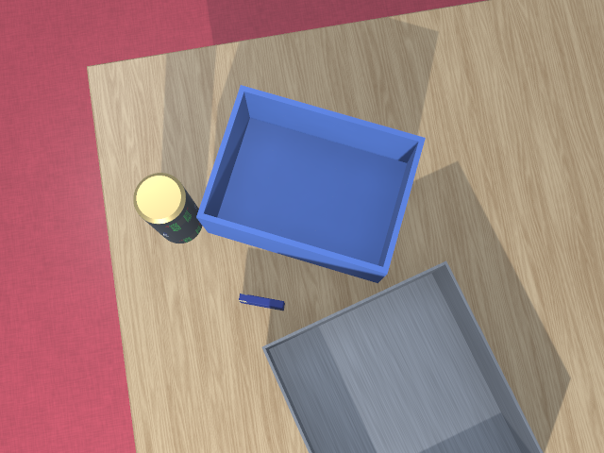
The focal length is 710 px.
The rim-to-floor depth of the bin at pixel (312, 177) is 9 centimetres.
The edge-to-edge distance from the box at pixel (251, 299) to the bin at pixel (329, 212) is 5 centimetres.
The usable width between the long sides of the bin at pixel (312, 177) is 14 centimetres.
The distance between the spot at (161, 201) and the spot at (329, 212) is 22 centimetres.
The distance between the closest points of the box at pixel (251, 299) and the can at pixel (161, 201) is 9 centimetres.
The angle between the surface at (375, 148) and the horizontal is 90 degrees.
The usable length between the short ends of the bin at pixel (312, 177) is 20 centimetres.
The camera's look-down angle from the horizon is 79 degrees.
